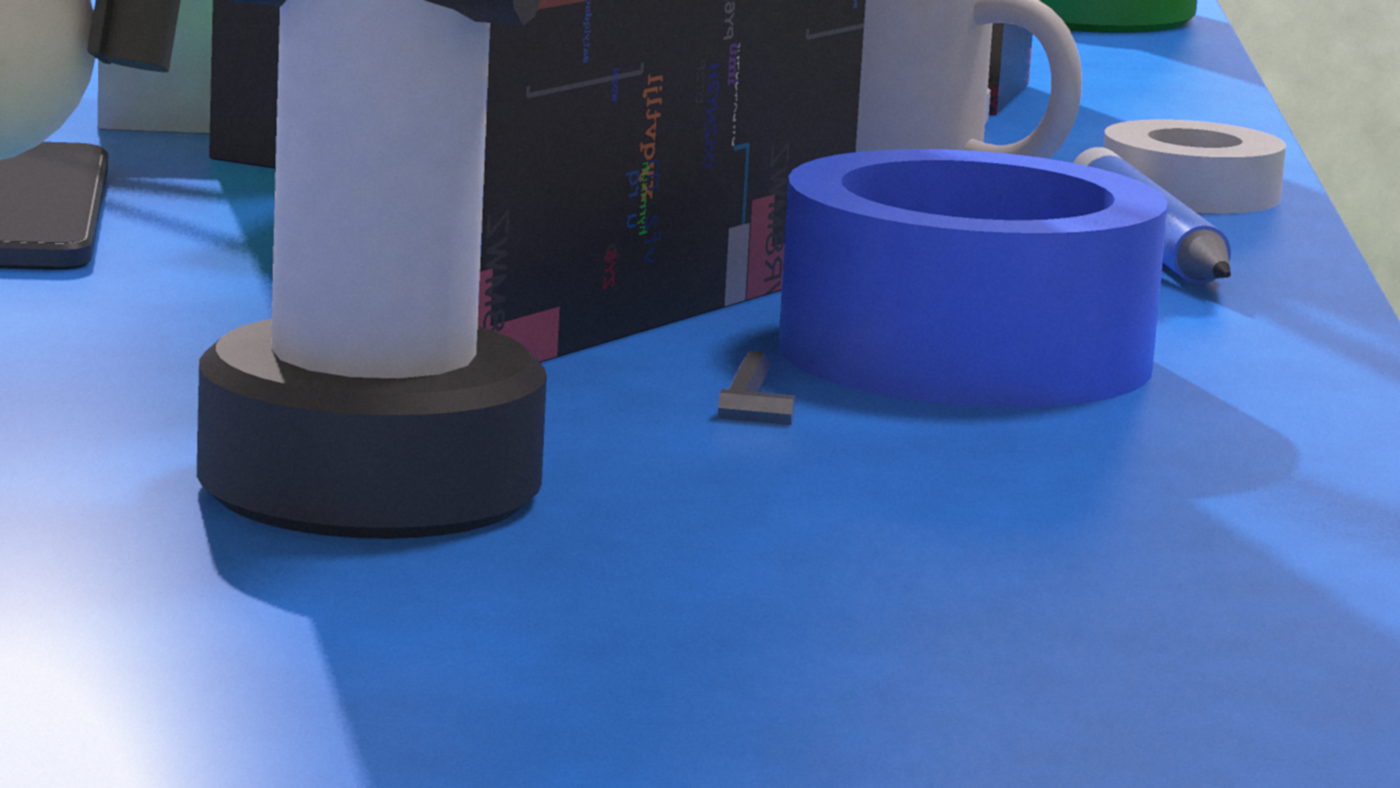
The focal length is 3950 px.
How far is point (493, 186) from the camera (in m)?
1.04
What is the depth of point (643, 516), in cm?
94.5
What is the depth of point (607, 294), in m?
1.09
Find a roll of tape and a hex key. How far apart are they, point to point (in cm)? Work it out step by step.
Roll of tape: at (1204, 162), depth ≈ 130.4 cm
Hex key: at (751, 400), depth ≈ 102.9 cm
Offset in the image plane ≈ 17.2 cm
Depth offset = 130.4 - 102.9 = 27.5 cm
Distance = √(offset in the image plane² + depth offset²) = √(17.2² + 27.5²) = 32.4 cm
